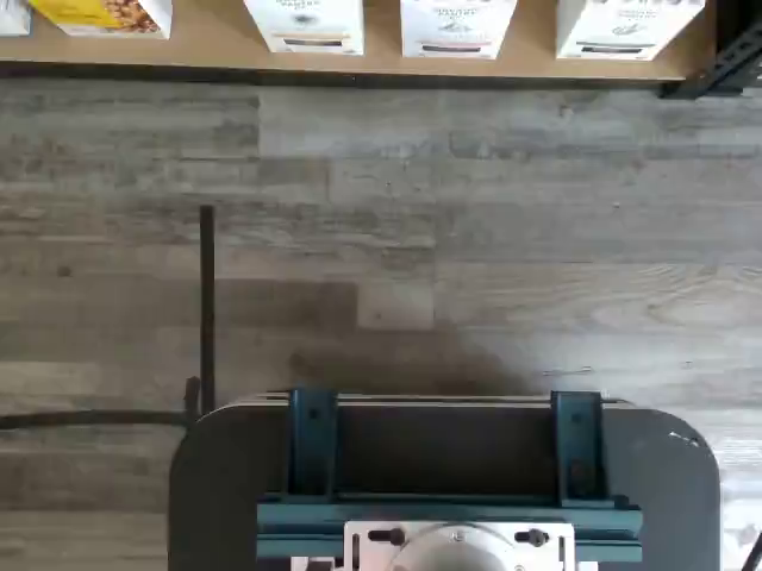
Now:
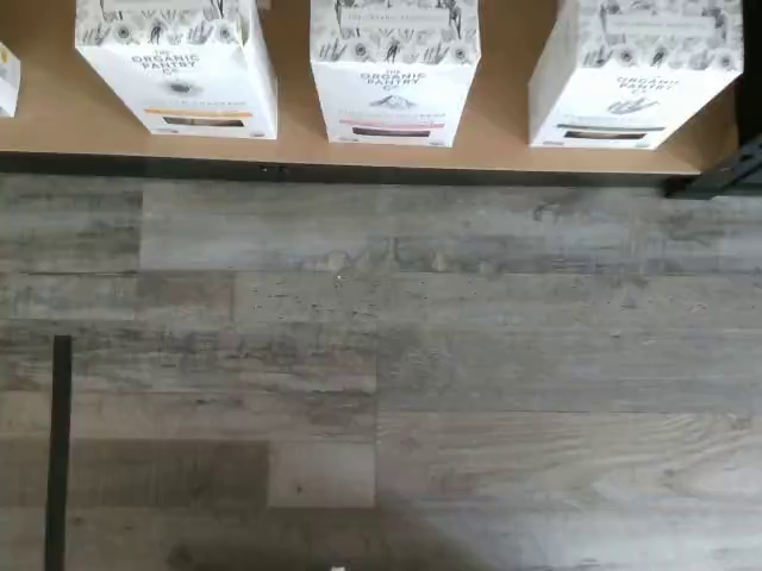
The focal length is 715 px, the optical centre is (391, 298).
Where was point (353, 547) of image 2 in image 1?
[418, 357]
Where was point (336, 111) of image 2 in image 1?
[412, 34]
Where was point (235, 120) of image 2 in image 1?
[336, 41]
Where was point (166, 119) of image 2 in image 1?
[285, 41]
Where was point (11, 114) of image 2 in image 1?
[167, 37]
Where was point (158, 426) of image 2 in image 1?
[277, 271]
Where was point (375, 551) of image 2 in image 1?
[434, 359]
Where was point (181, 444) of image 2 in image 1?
[294, 284]
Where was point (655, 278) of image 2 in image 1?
[650, 162]
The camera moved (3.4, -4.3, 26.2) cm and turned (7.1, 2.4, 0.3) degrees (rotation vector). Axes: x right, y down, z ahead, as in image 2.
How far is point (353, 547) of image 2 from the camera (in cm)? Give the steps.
Match in image 1: (418, 357)
Lens distortion: small
Without the rotation = (418, 357) rotated by (-7.1, -2.4, -0.3) degrees = (389, 447)
Shift in y = 447 - 547 = -100 px
Pixels from centre = 447 - 298 = 149 px
Depth = (focal length × move down - pixels from centre × move ahead) / shift = (715 × (-4.3) - 149 × 26.2) / (-100) = (-3074.5 - 3903.8) / (-100) = -6978.3 / (-100) = 69.8 cm
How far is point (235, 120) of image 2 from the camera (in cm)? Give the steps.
Match in image 1: (336, 41)
Lens distortion: small
Without the rotation = (336, 41) rotated by (-7.1, -2.4, -0.3) degrees = (307, 137)
Shift in x = 307 - 235 = 72 px
Pixels from centre = 307 - 391 = -84 px
Depth = (focal length × move right - pixels from centre × move ahead) / shift = (715 × 3.4 - (-84) × 26.2) / 72 = (2431 - (-2200.8)) / 72 = 4631.8 / 72 = 64.3 cm
